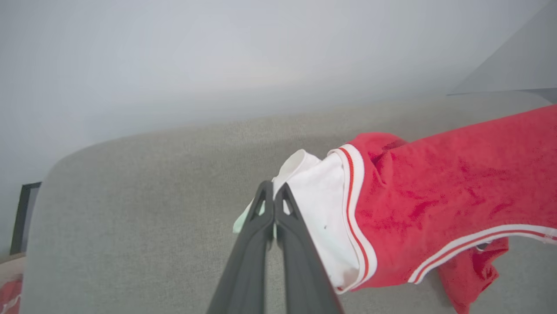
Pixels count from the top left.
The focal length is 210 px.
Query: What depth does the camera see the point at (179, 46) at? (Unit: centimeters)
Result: That's 32.4 centimeters.
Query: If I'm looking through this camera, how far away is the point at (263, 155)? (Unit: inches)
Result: 12.9 inches from the camera.
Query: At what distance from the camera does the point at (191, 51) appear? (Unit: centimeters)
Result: That's 33.5 centimeters.
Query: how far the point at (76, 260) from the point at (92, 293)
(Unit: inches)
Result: Close to 1.9 inches.
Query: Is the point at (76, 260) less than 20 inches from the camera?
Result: Yes
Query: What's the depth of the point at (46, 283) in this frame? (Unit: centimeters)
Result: 24.8 centimeters.
